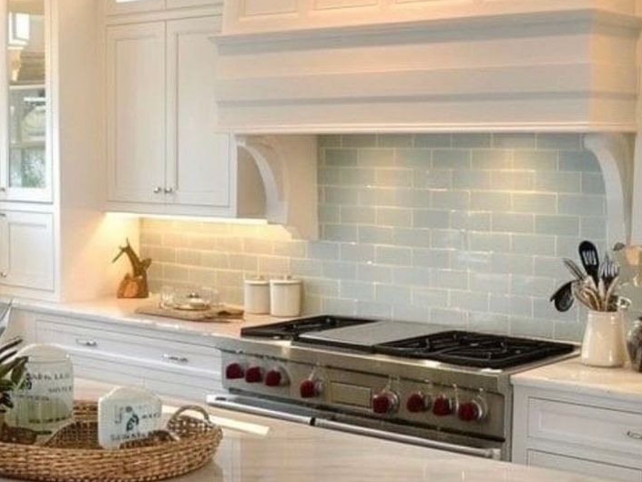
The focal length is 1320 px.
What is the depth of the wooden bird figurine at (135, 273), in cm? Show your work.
Edges: (128, 241), (128, 299)
Real size: about 25.8 cm
Size in pixels = 299 - 241 = 58 px
Depth = focal length * real size / size in pixels = 1320 * 25.8 / 58 = 587.2 cm
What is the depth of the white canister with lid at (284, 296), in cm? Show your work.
Edges: (286, 278), (286, 319)
Real size: about 16.3 cm
Size in pixels = 319 - 278 = 41 px
Depth = focal length * real size / size in pixels = 1320 * 16.3 / 41 = 524.8 cm
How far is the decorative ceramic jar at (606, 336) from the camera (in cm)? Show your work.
Edges: (603, 311), (604, 368)
Real size: about 17.5 cm
Size in pixels = sqrt((604 - 603)^2 + (368 - 311)^2) = 57 px
Depth = focal length * real size / size in pixels = 1320 * 17.5 / 57 = 405.3 cm
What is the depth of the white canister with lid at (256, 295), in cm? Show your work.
Edges: (256, 278), (256, 316)
Real size: about 15.1 cm
Size in pixels = 316 - 278 = 38 px
Depth = focal length * real size / size in pixels = 1320 * 15.1 / 38 = 524.5 cm
